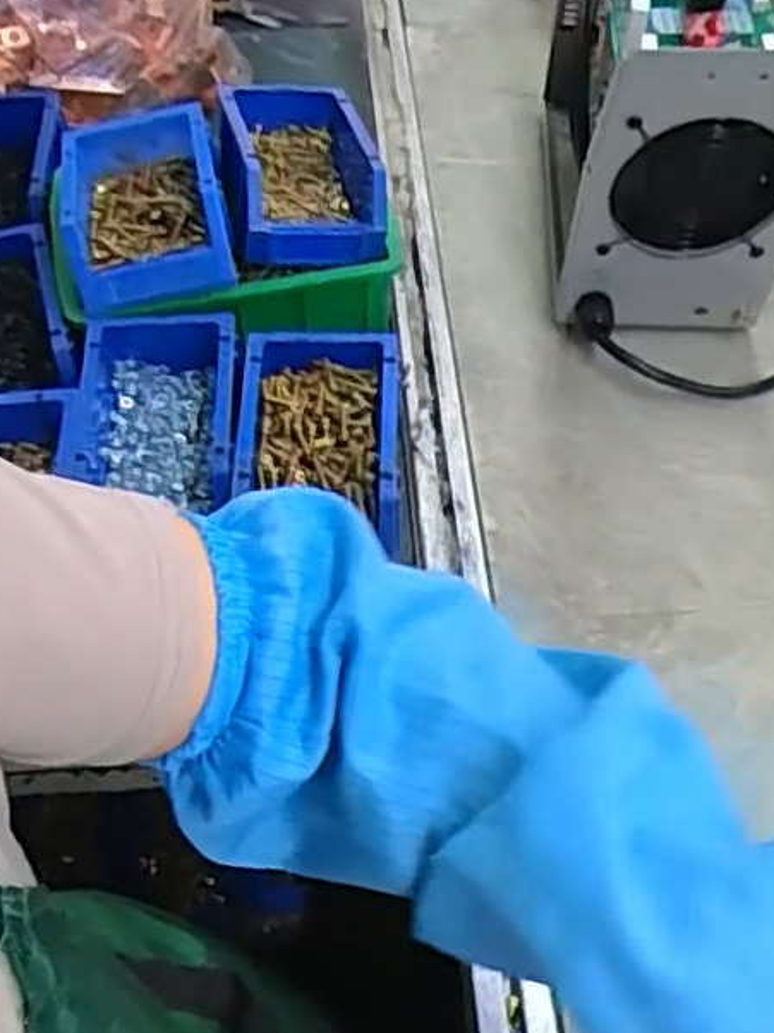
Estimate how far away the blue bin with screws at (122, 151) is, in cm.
72.3
